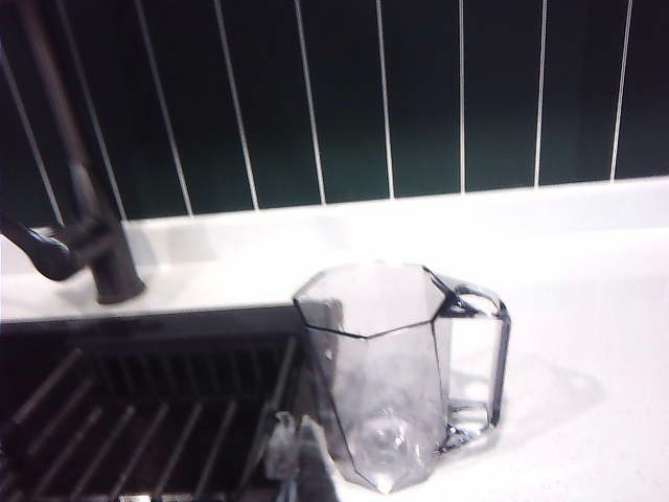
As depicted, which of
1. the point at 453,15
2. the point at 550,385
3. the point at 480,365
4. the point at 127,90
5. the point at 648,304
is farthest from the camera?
the point at 127,90

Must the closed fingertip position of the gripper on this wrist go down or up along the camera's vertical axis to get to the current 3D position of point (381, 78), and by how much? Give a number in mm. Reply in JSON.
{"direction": "up", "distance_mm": 209}

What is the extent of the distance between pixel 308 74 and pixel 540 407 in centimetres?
36.8

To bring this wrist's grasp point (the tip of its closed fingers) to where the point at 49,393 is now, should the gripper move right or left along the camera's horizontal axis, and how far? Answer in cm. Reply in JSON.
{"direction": "left", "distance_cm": 22.2}

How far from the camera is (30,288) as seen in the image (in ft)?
1.810

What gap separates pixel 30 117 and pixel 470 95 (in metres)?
0.467

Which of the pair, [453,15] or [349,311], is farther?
[453,15]

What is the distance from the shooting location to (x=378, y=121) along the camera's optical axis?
497 mm

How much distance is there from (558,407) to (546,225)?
269mm

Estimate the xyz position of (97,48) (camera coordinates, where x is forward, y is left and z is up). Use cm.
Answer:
(48.3, 24.6, 20.3)

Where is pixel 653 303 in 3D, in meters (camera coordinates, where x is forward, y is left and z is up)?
(0.388, -0.255, -0.044)

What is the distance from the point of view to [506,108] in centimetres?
48.5

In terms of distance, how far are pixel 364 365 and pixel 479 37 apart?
1.221ft

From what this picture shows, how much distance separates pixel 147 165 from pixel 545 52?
42.8 cm

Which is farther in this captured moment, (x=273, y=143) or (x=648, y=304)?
(x=273, y=143)

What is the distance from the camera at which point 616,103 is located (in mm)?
477

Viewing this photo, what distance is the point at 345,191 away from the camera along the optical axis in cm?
52.9

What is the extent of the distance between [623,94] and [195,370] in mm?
486

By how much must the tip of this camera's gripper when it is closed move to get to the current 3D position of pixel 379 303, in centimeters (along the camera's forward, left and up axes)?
(16.4, -3.1, 0.7)

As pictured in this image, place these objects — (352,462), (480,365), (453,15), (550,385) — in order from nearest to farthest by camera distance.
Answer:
(352,462) → (550,385) → (480,365) → (453,15)

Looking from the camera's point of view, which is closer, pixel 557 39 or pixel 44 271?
pixel 44 271

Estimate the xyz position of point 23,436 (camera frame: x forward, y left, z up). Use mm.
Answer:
(344, 229, -135)

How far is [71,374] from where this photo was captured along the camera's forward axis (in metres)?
0.407

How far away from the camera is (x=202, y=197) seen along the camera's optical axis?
1.774 feet

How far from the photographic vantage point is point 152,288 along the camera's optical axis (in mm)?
517

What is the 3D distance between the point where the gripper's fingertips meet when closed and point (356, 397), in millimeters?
143

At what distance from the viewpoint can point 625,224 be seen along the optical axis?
51.2 cm
